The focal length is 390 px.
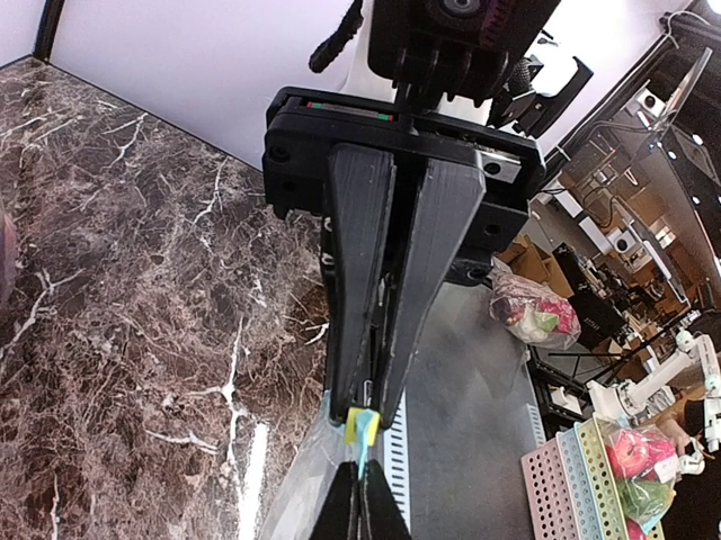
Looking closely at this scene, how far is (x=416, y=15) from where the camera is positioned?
71 mm

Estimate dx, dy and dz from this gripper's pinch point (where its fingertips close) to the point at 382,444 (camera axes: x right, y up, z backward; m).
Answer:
(0.036, -0.158, -0.348)

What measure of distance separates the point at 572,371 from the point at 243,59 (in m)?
3.05

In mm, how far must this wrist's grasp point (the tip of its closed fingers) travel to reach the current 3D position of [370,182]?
81

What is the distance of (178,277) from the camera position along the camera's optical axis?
425 mm

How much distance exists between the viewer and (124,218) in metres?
0.42

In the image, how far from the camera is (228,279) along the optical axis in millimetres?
470

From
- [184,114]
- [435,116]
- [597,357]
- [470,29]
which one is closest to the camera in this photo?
[470,29]

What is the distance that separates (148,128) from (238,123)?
0.576 ft

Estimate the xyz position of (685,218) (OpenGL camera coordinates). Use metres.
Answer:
(3.726, 0.591, -3.155)

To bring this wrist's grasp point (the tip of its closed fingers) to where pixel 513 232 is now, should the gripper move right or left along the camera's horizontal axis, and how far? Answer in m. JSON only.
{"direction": "right", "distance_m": 0.061}

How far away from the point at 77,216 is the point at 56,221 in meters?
0.03

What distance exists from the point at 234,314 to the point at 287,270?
124 mm

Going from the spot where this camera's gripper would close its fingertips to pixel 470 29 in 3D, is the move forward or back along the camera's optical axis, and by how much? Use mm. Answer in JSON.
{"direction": "back", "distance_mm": 23}

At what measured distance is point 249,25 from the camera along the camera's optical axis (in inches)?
21.63

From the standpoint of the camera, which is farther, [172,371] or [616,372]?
[616,372]

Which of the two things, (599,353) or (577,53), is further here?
(599,353)

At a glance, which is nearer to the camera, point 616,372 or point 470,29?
point 470,29

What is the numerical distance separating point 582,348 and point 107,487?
12.799ft

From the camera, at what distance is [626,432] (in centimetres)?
43.8

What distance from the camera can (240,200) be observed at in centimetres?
58.0

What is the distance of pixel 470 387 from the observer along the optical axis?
2.025ft

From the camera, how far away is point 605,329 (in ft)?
10.46

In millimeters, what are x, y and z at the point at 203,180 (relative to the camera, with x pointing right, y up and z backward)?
(-228, 141, -558)

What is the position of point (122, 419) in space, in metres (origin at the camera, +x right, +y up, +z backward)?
(-0.206, -0.132, -0.289)

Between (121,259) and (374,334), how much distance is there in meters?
0.39

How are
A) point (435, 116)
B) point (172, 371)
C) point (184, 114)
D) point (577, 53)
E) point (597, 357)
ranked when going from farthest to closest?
point (597, 357) > point (184, 114) > point (577, 53) > point (172, 371) > point (435, 116)
